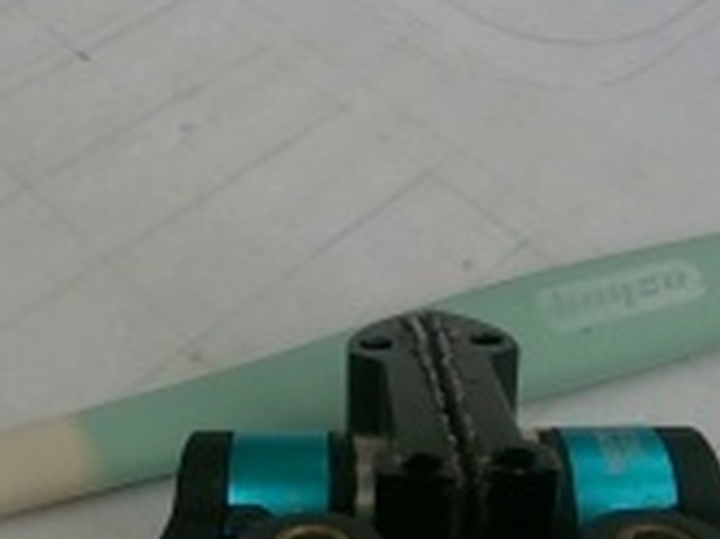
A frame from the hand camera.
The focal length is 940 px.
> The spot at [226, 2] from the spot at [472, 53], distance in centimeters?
4.4 cm
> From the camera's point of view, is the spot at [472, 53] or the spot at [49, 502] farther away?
the spot at [472, 53]
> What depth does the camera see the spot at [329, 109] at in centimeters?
15.3 cm
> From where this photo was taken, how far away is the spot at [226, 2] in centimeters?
16.8 cm
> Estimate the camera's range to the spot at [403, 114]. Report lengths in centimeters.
15.4 cm
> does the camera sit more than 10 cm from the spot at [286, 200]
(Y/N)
Y
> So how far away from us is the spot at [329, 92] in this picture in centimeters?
15.6 cm
